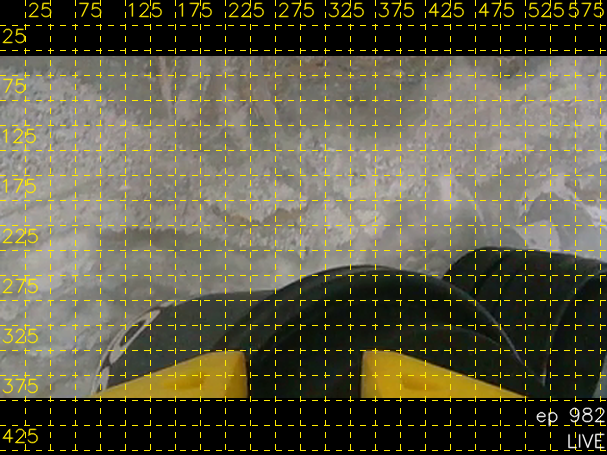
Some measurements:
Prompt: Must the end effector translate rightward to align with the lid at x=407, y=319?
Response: yes

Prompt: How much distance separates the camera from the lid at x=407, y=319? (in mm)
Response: ~110mm

